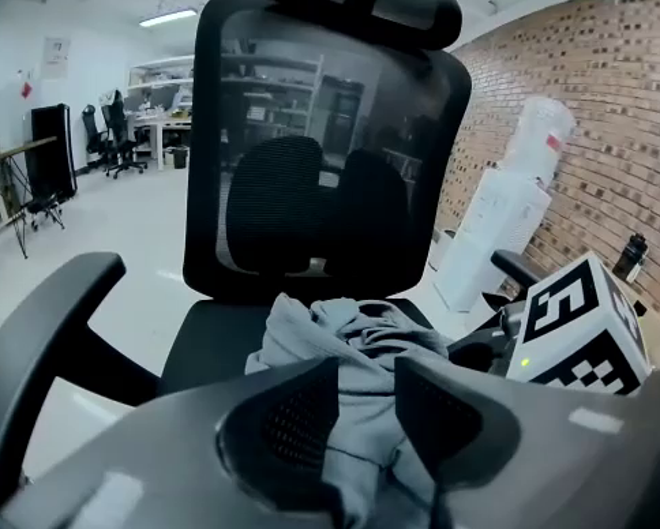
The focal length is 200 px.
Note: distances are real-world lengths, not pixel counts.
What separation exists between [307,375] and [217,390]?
0.125 ft

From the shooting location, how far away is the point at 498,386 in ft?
0.179

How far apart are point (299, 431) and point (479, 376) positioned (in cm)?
8.3

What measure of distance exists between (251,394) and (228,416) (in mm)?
13

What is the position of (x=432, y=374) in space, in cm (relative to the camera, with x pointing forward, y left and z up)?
(7.9, -4.4, -5.0)

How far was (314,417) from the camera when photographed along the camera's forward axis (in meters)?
0.092

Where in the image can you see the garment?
(363, 342)

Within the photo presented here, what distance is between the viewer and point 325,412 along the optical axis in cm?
10.0

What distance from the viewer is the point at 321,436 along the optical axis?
0.098 metres

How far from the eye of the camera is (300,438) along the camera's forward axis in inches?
3.25

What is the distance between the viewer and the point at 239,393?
0.222 feet

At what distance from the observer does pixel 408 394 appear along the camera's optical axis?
95 mm

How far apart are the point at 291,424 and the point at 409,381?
2.37 inches

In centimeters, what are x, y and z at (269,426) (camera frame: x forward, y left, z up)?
(6.5, 2.4, -5.9)

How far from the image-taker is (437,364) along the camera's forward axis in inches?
3.41
